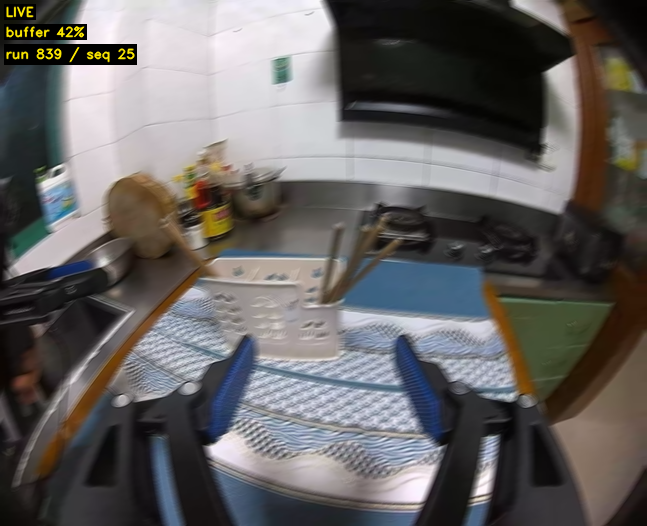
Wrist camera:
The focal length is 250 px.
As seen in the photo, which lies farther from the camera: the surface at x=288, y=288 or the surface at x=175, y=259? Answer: The surface at x=175, y=259 is farther.
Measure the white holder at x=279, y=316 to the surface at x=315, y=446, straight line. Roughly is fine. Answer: approx 7 in
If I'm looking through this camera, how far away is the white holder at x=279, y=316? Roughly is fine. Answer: Depth: 13 in.
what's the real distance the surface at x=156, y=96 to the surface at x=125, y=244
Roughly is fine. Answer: That's roughly 23 in.
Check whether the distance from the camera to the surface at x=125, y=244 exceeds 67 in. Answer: no
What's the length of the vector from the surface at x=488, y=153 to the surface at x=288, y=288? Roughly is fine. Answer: 41 in
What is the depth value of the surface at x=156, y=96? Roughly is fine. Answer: It's roughly 23 in from the lens.
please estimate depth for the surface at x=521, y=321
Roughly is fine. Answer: It's 23 in away.
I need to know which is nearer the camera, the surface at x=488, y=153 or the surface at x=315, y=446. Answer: The surface at x=315, y=446, by the look of it.
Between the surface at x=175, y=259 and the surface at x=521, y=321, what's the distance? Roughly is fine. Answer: The distance is about 44 in.
